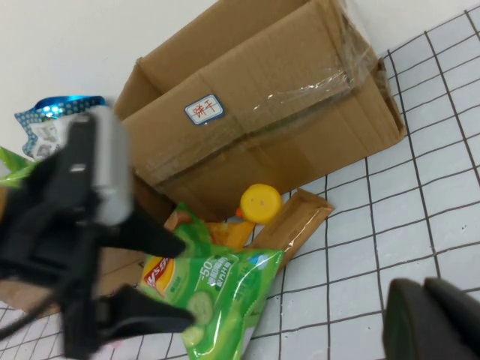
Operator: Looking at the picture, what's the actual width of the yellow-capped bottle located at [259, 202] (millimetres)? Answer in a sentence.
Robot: The yellow-capped bottle located at [259, 202] is approximately 51 mm in width.
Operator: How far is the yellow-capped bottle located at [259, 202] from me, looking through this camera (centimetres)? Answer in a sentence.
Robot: The camera sees the yellow-capped bottle located at [259, 202] at a depth of 52.0 cm.
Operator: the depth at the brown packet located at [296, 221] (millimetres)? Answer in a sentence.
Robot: The brown packet located at [296, 221] sits 479 mm from the camera.
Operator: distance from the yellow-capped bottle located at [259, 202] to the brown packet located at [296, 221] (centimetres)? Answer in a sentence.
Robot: From the yellow-capped bottle located at [259, 202] to the brown packet located at [296, 221] it is 5.8 cm.
